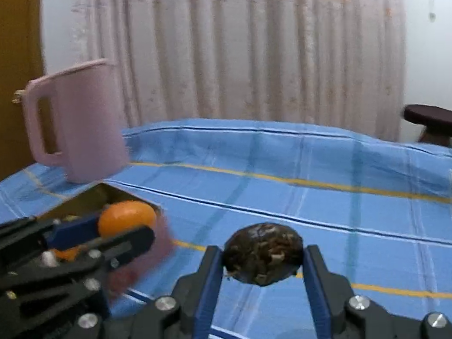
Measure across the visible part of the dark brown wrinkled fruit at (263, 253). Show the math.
Actual size ≈ 2.9 cm
Edges: (262, 286), (264, 222)
Size in pixels = sqrt((264 - 262)^2 + (286 - 222)^2) = 64 px
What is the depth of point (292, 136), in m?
0.395
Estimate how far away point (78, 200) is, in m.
0.287
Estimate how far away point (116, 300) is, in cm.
19.7
